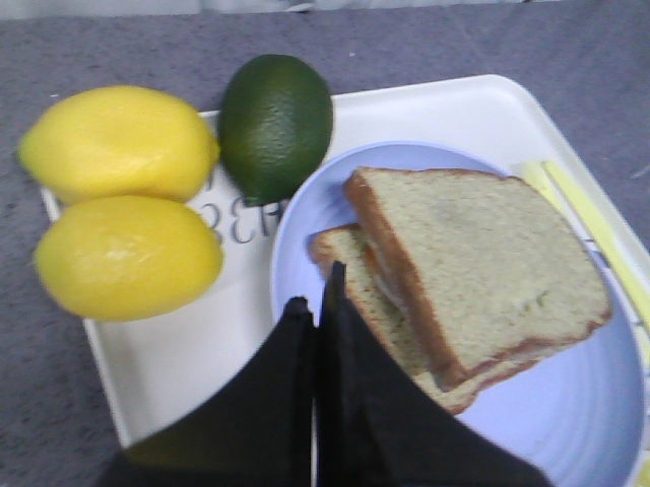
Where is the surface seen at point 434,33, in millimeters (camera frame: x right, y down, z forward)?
(98, -169, 453)

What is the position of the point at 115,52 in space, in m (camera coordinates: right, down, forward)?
(-0.135, -0.108, 0.321)

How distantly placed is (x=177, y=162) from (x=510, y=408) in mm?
231

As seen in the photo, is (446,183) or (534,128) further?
(534,128)

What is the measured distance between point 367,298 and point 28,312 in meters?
0.162

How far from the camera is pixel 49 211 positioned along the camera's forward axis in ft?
0.843

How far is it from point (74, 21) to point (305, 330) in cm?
30.7

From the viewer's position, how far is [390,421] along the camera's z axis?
0.068 metres

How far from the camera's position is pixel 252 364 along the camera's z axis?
8.6cm

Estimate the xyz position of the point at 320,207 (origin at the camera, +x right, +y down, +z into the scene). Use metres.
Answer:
(-0.003, -0.008, 0.290)

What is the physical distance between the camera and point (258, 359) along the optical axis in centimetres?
8.8

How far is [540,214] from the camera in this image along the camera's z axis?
1.008 ft

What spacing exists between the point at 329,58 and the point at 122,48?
15.1 cm

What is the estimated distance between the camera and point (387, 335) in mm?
257

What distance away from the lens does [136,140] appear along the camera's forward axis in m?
0.227

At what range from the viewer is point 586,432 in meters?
0.281

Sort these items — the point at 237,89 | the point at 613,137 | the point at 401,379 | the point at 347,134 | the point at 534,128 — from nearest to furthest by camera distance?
1. the point at 401,379
2. the point at 237,89
3. the point at 347,134
4. the point at 534,128
5. the point at 613,137

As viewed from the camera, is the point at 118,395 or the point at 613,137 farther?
the point at 613,137

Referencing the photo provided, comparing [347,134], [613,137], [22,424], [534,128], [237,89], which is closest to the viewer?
[22,424]

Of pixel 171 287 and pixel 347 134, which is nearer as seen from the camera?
pixel 171 287

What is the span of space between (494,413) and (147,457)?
0.273 metres

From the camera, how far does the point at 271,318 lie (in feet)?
0.887

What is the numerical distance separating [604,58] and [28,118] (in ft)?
1.785
